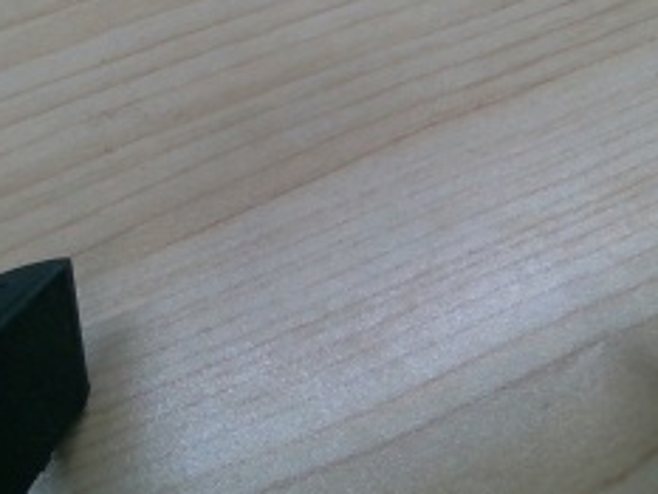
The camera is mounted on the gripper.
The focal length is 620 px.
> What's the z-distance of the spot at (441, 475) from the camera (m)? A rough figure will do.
Approximately 0.10 meters
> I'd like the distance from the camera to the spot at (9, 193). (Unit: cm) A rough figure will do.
Approximately 12 centimeters
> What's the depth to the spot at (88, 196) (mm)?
Approximately 123 millimeters
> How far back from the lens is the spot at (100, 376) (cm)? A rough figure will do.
Approximately 11 centimeters
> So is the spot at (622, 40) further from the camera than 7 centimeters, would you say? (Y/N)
Y
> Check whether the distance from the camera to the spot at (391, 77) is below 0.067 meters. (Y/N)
N
